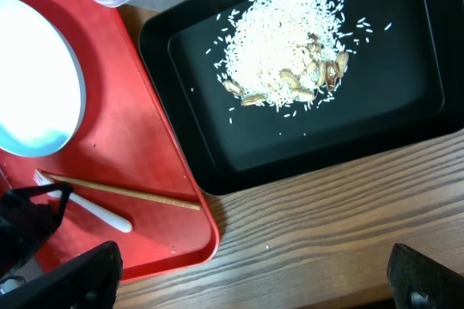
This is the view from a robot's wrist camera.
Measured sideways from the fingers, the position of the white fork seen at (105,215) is 20.2 centimeters left.
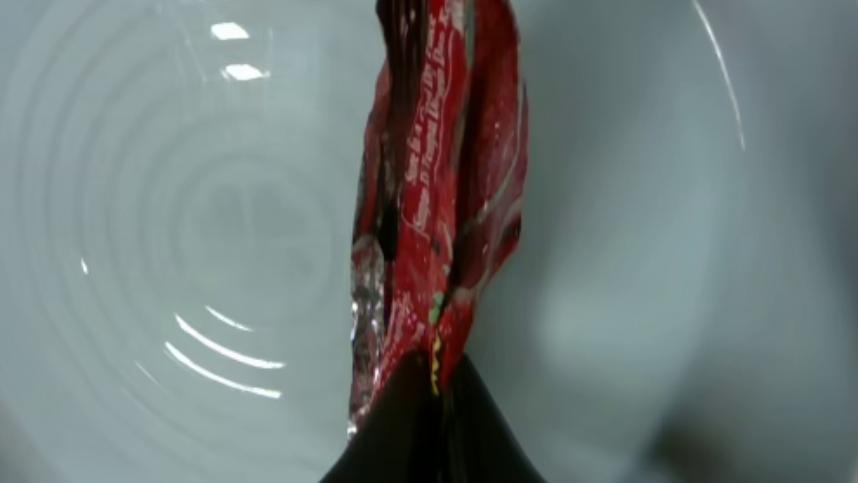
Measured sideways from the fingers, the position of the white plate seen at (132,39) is 5.2 centimeters left.
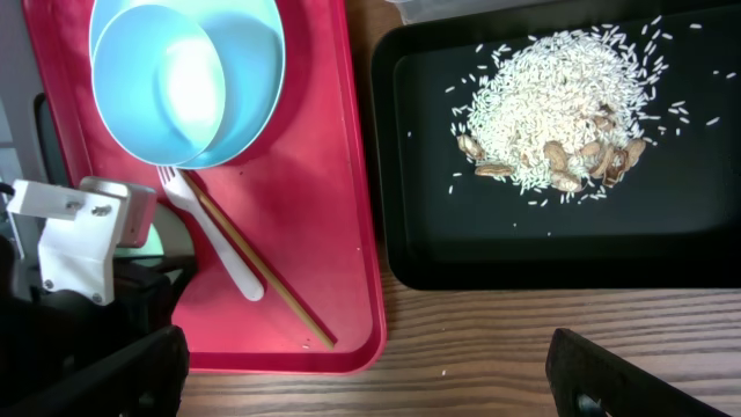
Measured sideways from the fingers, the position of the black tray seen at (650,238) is 20.5 centimeters right.
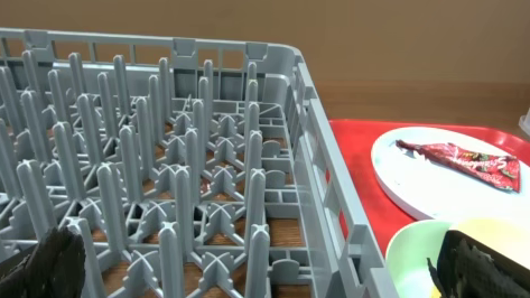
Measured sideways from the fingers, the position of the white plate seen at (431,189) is 18.2 centimeters right.
